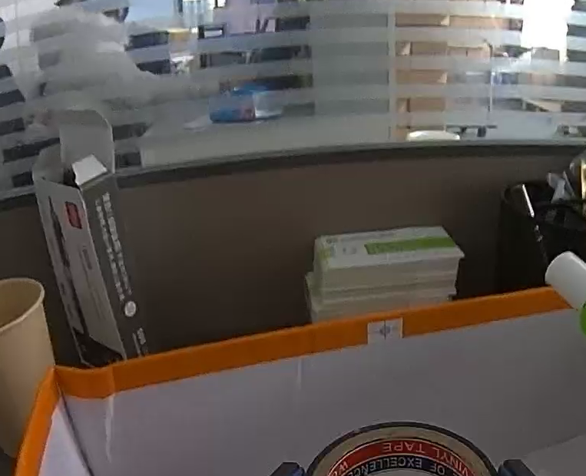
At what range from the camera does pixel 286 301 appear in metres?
0.42

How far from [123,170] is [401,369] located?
246 mm

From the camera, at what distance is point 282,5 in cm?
35.8

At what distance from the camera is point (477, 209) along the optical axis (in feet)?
1.33

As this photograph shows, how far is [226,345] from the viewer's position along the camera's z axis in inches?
8.71

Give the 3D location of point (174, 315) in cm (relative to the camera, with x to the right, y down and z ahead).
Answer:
(-8.8, 5.5, 41.8)

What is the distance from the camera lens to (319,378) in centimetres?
23.3

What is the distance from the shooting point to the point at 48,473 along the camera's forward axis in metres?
0.19

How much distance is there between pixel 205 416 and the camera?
0.756 feet

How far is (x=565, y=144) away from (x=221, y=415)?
1.050ft

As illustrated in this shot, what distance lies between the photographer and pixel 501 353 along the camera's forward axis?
0.24 m

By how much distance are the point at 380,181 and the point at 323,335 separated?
0.636ft

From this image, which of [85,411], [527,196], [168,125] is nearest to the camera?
[85,411]

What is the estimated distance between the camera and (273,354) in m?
0.23

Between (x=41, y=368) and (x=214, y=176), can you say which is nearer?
(x=41, y=368)

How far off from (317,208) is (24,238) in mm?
214

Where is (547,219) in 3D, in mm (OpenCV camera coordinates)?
(170, -16, 361)

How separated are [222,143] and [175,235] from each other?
71 millimetres

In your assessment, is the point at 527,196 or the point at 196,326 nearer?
the point at 527,196

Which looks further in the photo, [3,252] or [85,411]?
[3,252]

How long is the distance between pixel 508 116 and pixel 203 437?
304 mm

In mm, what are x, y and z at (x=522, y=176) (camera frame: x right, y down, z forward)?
(166, -49, 398)

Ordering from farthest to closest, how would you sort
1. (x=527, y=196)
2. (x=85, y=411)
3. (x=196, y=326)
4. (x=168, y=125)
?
(x=196, y=326)
(x=168, y=125)
(x=527, y=196)
(x=85, y=411)
